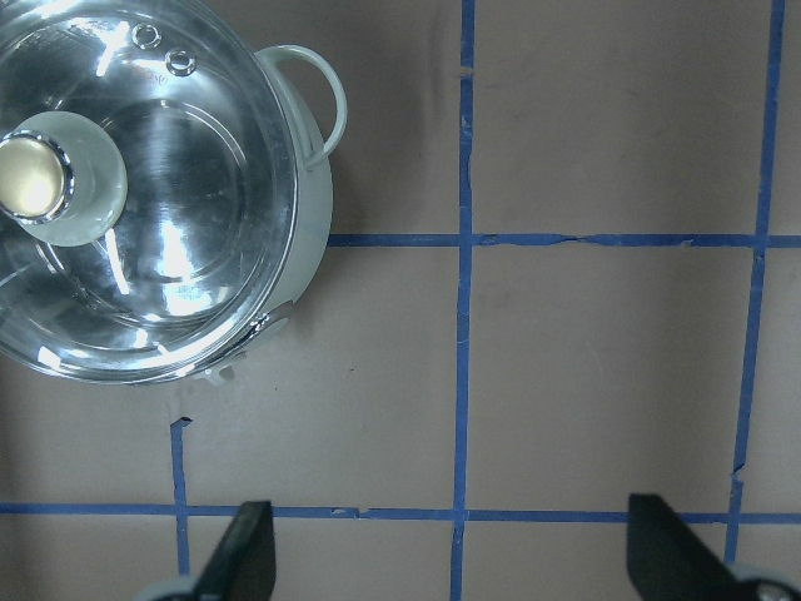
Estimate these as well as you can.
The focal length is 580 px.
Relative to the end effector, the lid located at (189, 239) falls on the left.
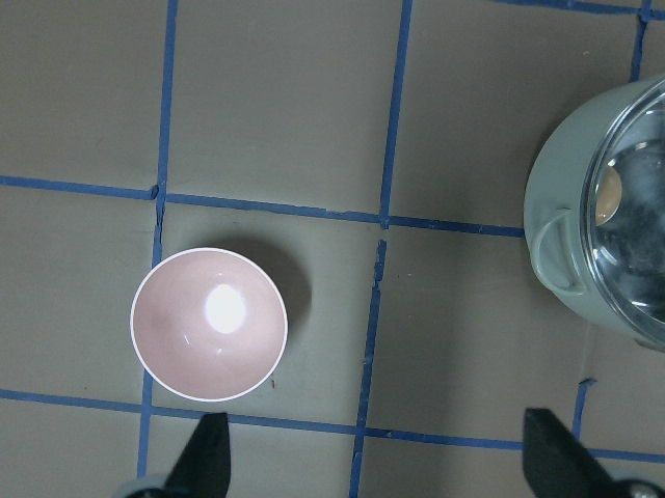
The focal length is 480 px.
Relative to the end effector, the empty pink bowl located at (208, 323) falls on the left.
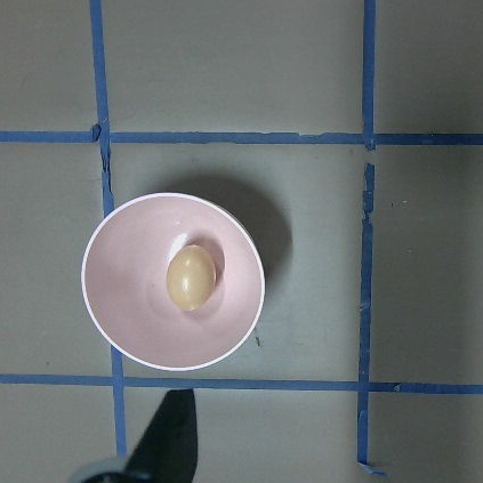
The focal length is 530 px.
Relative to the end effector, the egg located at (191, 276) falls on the left.
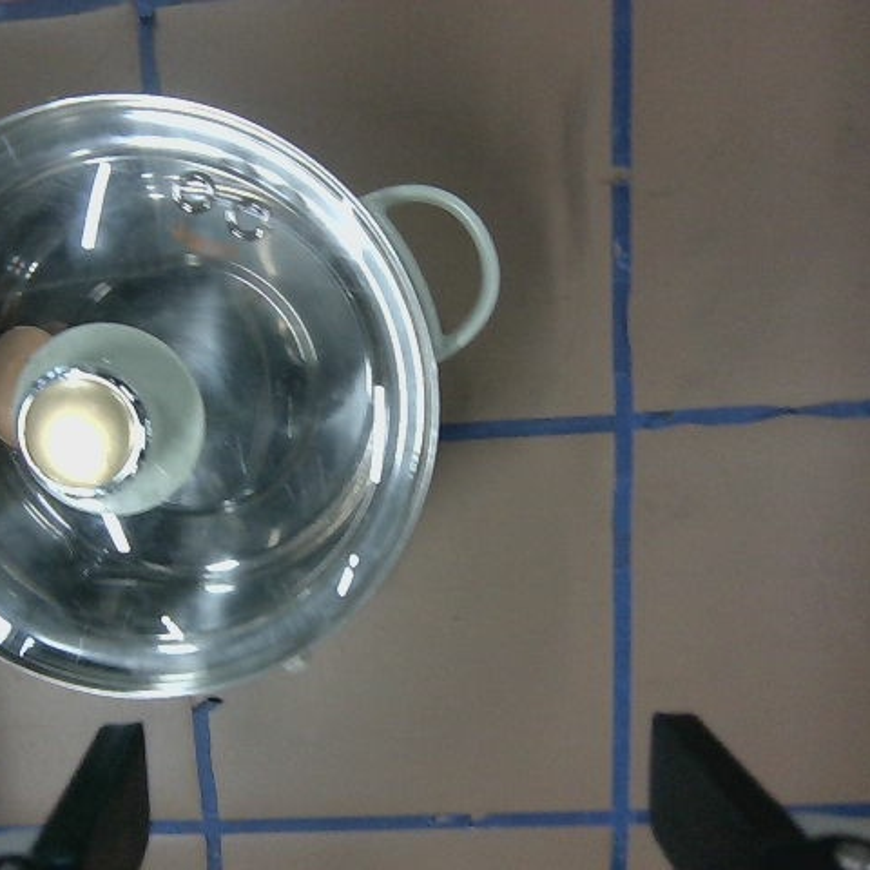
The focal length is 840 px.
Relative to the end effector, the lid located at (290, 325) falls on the left.
